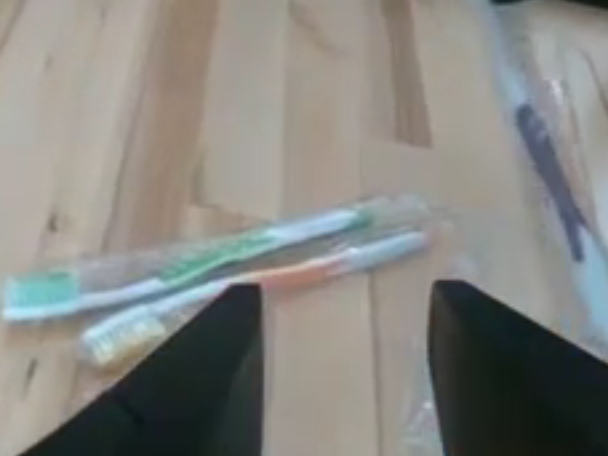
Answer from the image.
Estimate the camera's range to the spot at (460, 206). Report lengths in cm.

~46.2 centimeters.

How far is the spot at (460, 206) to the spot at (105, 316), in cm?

~20.0 centimeters.

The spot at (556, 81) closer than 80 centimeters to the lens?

Yes.

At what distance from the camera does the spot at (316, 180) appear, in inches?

~17.6 inches.

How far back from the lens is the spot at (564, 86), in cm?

~57.3 centimeters.

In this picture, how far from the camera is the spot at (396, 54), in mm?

~547 millimeters.

